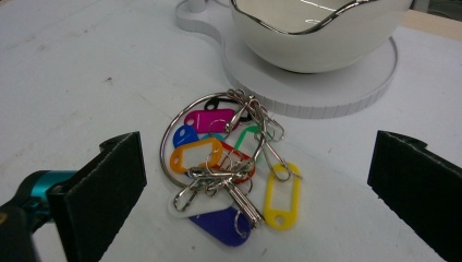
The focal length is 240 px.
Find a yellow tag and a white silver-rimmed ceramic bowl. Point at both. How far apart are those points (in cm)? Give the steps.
Yellow tag: at (279, 218), depth ≈ 15.4 cm
White silver-rimmed ceramic bowl: at (312, 35), depth ≈ 14.9 cm
Difference in the image plane ≈ 11.9 cm
Depth difference = 15.4 - 14.9 = 0.5 cm
Total distance = √(difference in the image plane² + depth difference²) = √(11.9² + 0.5²) = 11.9 cm
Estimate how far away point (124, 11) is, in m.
0.33
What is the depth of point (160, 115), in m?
0.21
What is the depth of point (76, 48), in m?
0.29
